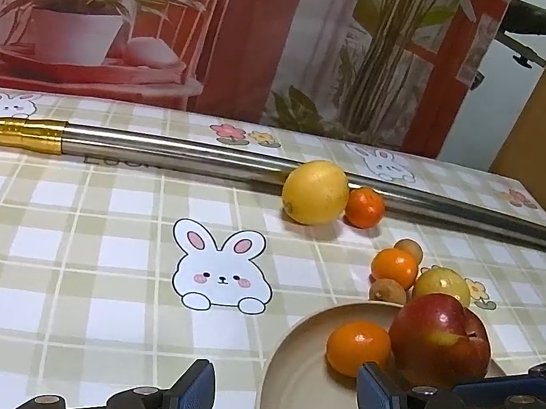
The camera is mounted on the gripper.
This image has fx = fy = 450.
- Turn this picture upside down. Is the yellow-green fruit at pixel x=441, y=278 then on the left or right of the lemon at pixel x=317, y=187?
- Left.
- Nudge the lemon a little leftward in the picture: are the red apple and the lemon then further apart or closer together?
- Further apart.
- Suppose another picture is butted against this photo's left edge. Is the red apple nearer that shared border than the opposite edge?
- No.
- The yellow-green fruit at pixel x=441, y=278 gets reached by a sideways scan starting at the image centre if the scan goes which way, left or right?
- Right.
- Suppose the lens is sharp at the distance of the lemon. Is the red apple blurry from being behind the focus or in front of the focus?
- In front of the focus.
